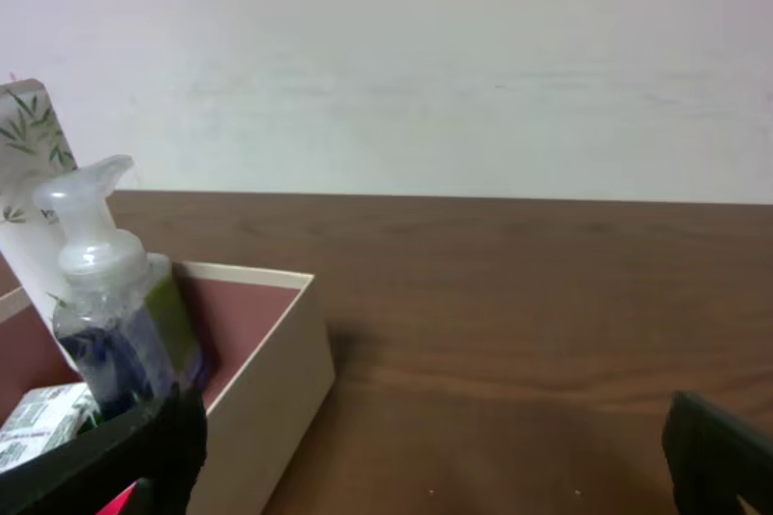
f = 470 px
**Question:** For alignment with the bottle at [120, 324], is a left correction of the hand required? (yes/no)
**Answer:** yes

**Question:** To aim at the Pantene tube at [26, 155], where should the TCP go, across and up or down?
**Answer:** The lateral and vertical move bringing the gripper in line with the Pantene tube is 0.234 m to the left and 0.014 m up.

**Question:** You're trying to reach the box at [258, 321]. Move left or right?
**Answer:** To line up with the box, the gripper must shift left.

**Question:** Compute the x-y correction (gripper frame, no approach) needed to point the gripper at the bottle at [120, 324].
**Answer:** In the gripper's frame, pointing the fingers straight at the bottle at [120, 324] calls for a shift of 0.175 m to the left and 0.070 m down.

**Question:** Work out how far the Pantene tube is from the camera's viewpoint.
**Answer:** Seen from the camera, the Pantene tube lies at a depth of 0.263 m.

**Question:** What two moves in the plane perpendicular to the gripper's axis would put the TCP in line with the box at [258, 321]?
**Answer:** The in-plane displacement from the gripper axis to the box at [258, 321] amounts to 0.123 m to the left and 0.103 m down.

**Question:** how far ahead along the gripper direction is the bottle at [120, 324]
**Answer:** In the pointing direction, the distance still to close between the jaws and the bottle at [120, 324] is 0.144 m.

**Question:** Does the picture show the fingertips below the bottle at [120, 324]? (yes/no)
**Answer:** Yes.

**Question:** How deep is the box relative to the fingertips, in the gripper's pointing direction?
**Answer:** The forward offset of the box from the gripper's fingertips along the gripper's axis is 0.200 m.

